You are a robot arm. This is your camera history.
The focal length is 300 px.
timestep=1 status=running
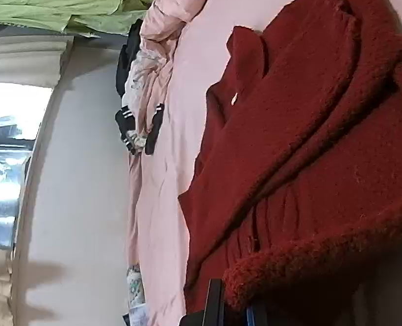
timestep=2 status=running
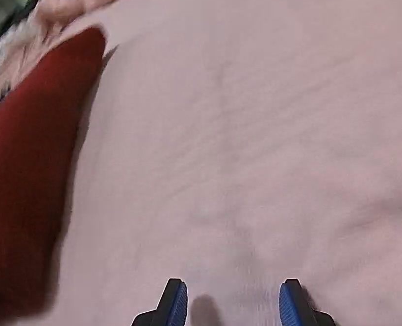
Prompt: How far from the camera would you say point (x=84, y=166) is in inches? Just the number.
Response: 10.4

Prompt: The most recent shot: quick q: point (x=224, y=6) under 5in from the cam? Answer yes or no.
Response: no

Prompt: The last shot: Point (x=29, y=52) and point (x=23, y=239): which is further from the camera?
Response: point (x=29, y=52)

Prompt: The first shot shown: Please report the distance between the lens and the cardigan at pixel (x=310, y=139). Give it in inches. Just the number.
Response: 10.1

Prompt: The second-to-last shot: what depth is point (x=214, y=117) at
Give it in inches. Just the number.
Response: 21.2

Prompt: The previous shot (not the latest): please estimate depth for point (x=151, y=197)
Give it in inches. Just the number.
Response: 47.0

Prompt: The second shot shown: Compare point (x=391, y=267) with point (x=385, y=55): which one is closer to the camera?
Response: point (x=391, y=267)

